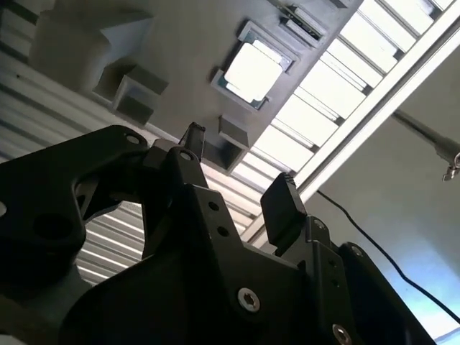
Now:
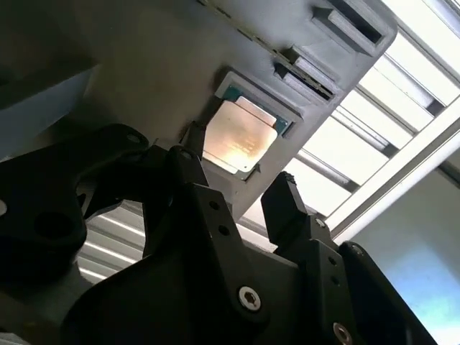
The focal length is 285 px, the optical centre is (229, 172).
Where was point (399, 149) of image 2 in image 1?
[373, 88]
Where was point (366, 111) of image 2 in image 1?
[347, 56]
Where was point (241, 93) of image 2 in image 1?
[256, 37]
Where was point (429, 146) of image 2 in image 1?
[396, 86]
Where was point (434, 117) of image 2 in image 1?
[398, 61]
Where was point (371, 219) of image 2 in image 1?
[354, 149]
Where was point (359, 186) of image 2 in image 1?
[344, 120]
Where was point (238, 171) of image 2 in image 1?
[253, 100]
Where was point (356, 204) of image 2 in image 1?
[342, 136]
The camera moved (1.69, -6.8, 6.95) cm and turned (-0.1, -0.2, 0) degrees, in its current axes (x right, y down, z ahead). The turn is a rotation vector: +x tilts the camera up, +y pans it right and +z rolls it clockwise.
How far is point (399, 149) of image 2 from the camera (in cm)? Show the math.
In image 1: (373, 88)
Lens distortion: small
With the camera's turn undone = (373, 88) rotated by (0.1, 0.2, 0) degrees = (374, 87)
Disparity in y = 87 − 149 = -62 px
Pixels from centre = 87 − 172 = -85 px
Depth = (focal length × move down − pixels from centre × move ahead) / disparity = (285 × (-6.8) − (-85) × 6.95) / (-62) = (-1938 − (-590.75)) / (-62) = -1347.25 / (-62) = 21.7 cm
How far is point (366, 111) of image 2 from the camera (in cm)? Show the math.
In image 1: (347, 56)
Lens distortion: small
With the camera's turn undone = (347, 56) rotated by (0.1, 0.2, 0) degrees = (348, 55)
Disparity in y = 55 − 111 = -56 px
Pixels from centre = 55 − 172 = -117 px
Depth = (focal length × move down − pixels from centre × move ahead) / disparity = (285 × (-6.8) − (-117) × 6.95) / (-56) = (-1938 − (-813.15)) / (-56) = -1124.85 / (-56) = 20.1 cm
